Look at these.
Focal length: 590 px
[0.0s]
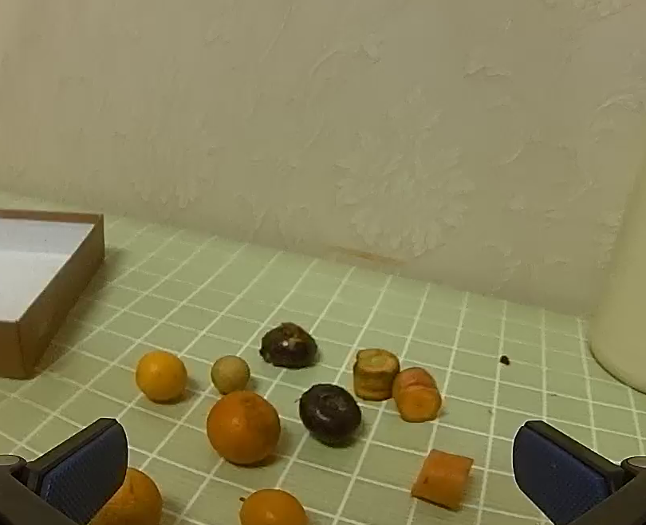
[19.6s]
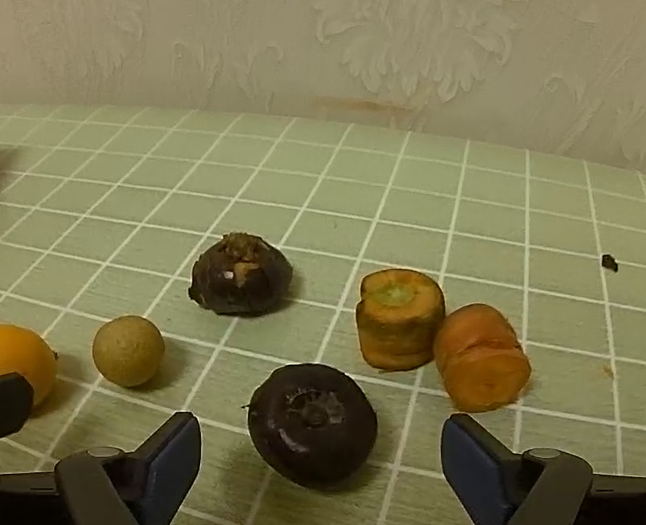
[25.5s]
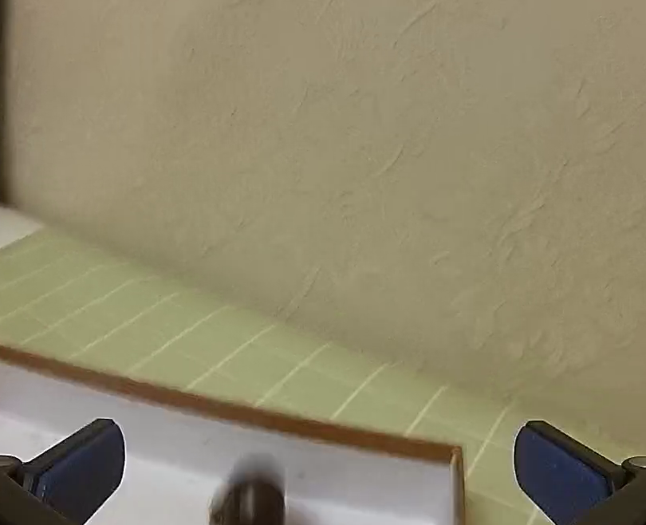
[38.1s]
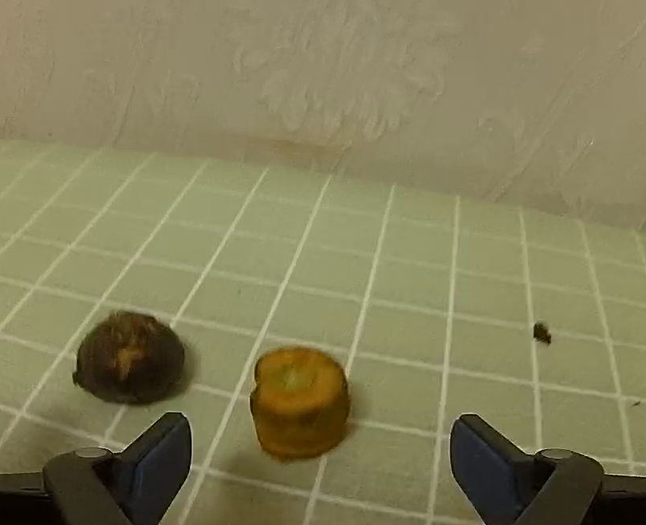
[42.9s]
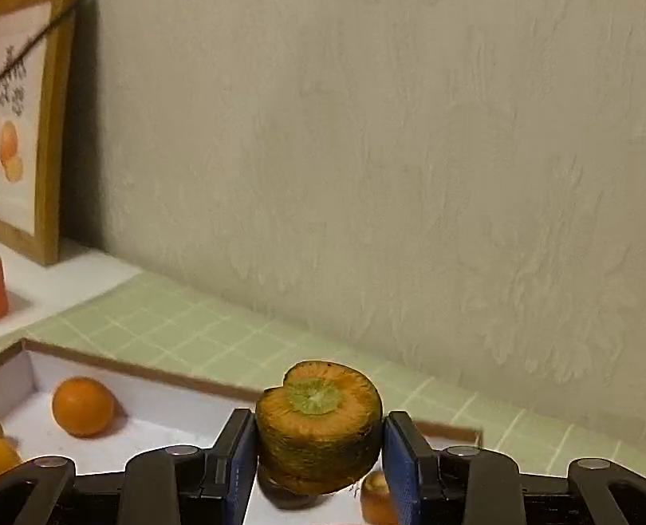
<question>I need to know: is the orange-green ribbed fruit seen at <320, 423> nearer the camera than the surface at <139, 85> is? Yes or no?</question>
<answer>yes</answer>
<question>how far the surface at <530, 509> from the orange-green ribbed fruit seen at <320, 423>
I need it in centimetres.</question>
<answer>~5.9 centimeters</answer>
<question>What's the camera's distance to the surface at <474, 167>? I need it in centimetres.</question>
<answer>~41.9 centimeters</answer>
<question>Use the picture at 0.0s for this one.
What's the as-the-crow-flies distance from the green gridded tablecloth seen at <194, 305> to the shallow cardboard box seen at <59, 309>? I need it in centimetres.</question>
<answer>~11.7 centimeters</answer>
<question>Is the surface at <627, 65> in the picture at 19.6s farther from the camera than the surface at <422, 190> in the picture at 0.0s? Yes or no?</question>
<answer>no</answer>
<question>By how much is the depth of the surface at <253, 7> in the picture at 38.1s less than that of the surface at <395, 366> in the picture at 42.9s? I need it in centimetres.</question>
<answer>13.4 centimeters</answer>
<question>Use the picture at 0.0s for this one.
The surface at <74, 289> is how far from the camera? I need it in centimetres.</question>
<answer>~47.2 centimeters</answer>
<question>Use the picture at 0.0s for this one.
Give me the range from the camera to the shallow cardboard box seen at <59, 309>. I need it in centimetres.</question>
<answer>~43.9 centimeters</answer>
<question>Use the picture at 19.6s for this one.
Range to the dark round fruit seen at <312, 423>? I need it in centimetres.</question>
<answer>~17.0 centimeters</answer>
